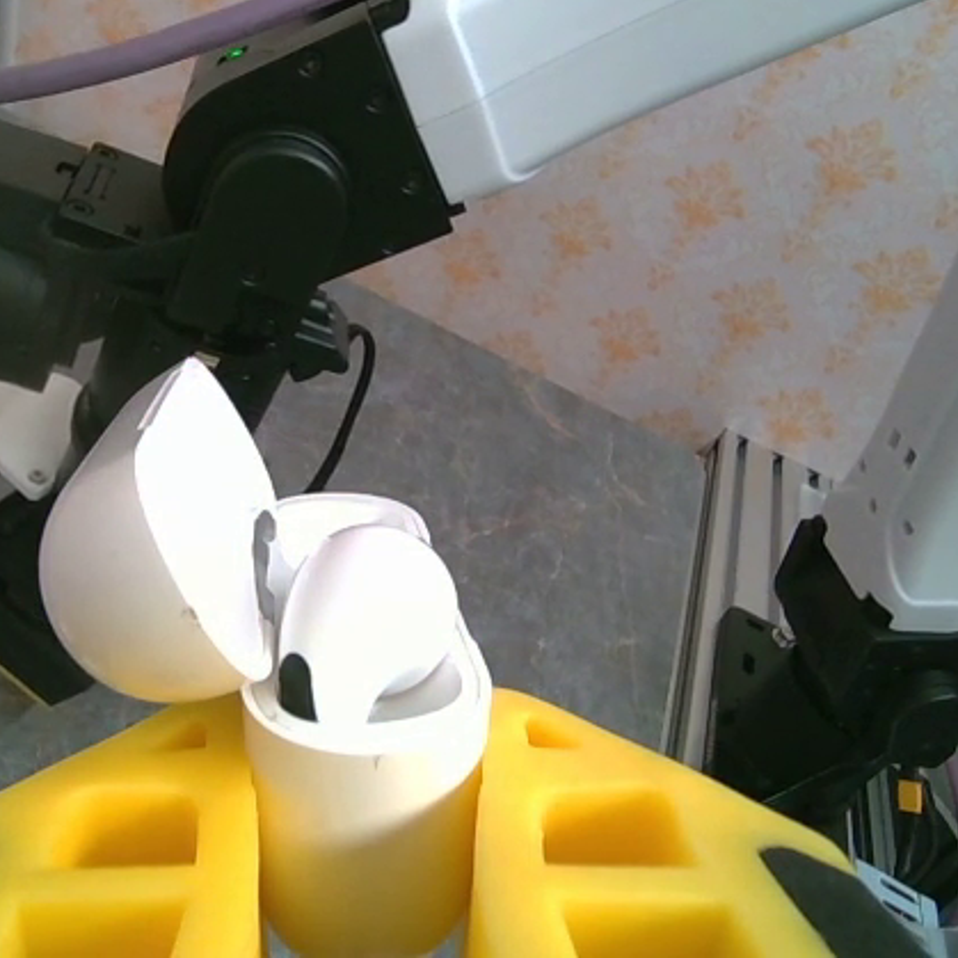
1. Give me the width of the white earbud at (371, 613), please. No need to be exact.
14 mm
